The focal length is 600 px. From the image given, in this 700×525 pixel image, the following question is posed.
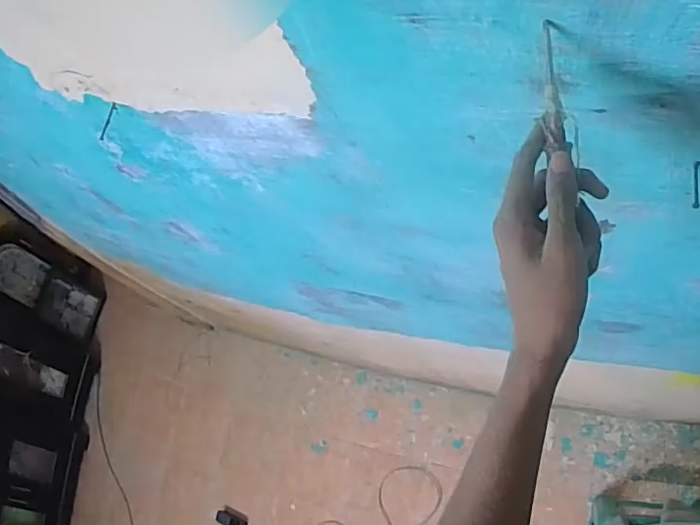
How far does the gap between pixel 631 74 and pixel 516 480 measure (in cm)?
31.0

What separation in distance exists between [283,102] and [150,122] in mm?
281

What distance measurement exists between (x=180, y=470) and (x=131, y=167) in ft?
6.063

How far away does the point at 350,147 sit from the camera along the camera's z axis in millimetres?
658

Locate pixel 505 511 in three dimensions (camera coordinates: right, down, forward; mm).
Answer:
(100, 184, 403)

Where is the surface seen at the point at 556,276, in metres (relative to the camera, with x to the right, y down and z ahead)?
(0.126, 0.010, 0.356)

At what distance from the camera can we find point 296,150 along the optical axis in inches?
28.47

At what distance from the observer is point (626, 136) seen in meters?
0.469

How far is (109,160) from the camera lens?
1.027 m

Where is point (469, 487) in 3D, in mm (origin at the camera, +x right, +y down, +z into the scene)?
(75, 162, 405)

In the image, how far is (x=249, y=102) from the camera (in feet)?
2.100

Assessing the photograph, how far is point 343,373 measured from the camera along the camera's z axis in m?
2.434

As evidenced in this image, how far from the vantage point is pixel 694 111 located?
0.400 metres

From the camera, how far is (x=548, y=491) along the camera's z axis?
193.6 cm

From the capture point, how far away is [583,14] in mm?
351
